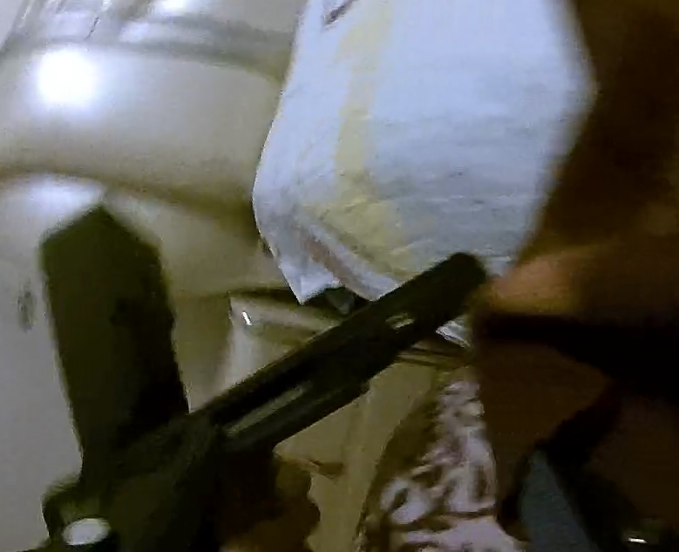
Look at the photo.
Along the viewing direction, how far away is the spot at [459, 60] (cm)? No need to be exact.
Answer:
21cm
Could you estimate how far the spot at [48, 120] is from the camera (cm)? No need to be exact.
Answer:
75cm
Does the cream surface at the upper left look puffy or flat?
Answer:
Puffy
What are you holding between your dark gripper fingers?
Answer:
I don't appear to be holding anything between them.
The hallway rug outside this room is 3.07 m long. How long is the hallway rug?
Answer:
3.07 m
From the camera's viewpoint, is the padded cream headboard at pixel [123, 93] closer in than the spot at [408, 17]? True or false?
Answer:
False
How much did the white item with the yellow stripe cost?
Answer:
I can't tell its price from a photo.
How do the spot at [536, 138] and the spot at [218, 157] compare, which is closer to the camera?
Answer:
The spot at [536, 138]
